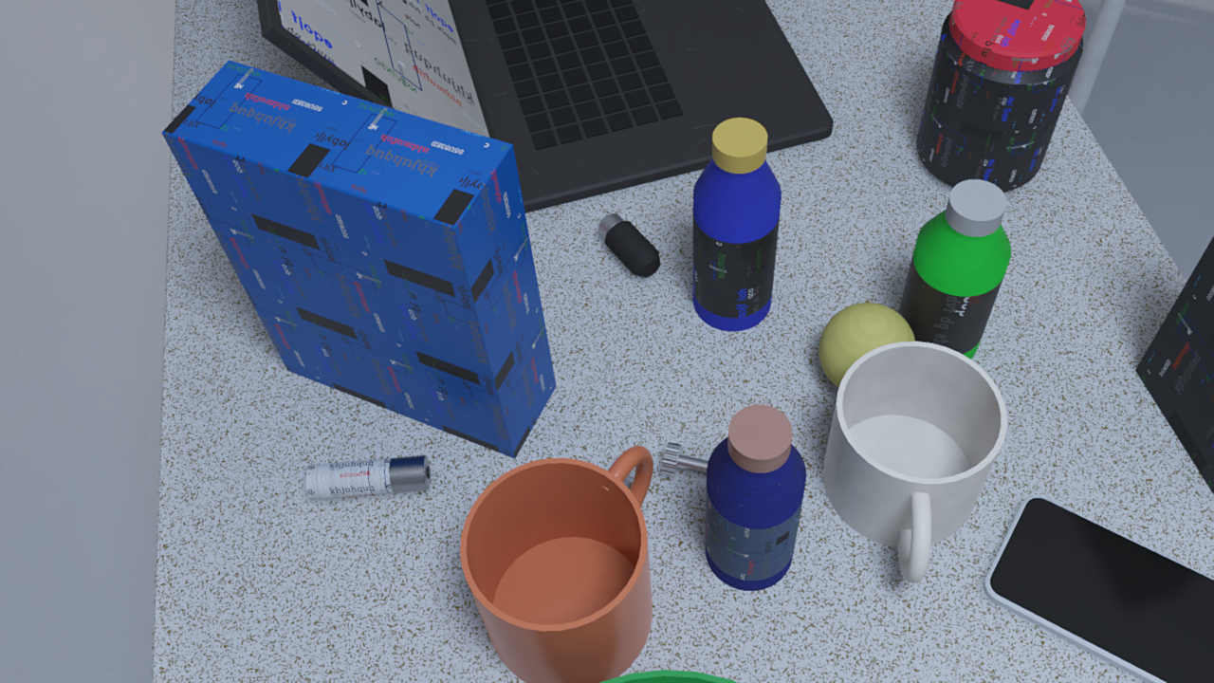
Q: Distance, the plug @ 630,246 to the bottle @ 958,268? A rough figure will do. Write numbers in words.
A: twenty-two centimetres
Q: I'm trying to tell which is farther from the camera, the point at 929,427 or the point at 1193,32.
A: the point at 1193,32
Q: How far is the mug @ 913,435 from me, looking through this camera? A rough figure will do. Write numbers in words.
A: sixty-seven centimetres
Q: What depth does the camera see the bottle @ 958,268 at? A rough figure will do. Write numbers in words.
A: sixty-two centimetres
